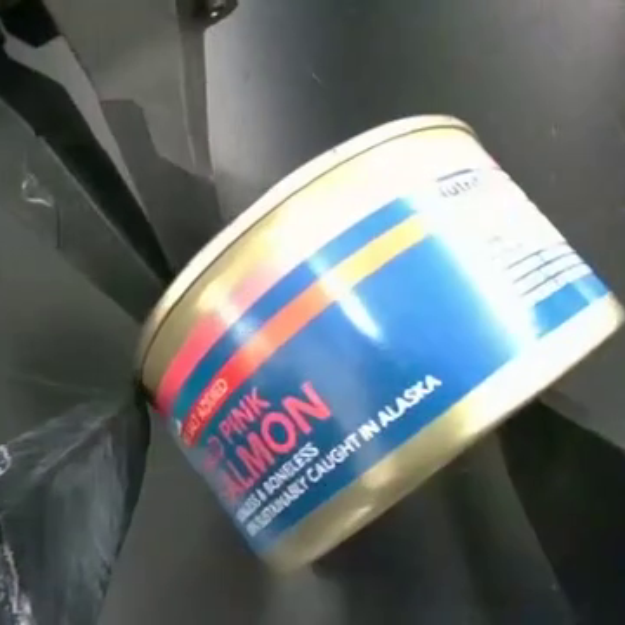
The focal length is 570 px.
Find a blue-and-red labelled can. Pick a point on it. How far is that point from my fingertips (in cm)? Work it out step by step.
Where the fingertips would meet: pixel (335, 405), depth: about 10.9 cm
Blue-and-red labelled can: pixel (391, 302), depth: about 8.3 cm
Forward = object depth - fingertip depth = 8.3 - 10.9 = -2.6 cm
Right of the fingertips: about 0.6 cm
Down from the fingertips: about -1.9 cm
Distance = sqrt(forward^2 + right^2 + down^2) = sqrt((-2.6)^2 + 0.6^2 + (-1.9)^2) = 3.3 cm
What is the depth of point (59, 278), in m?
0.18
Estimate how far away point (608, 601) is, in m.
0.08
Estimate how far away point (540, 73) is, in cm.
19.2
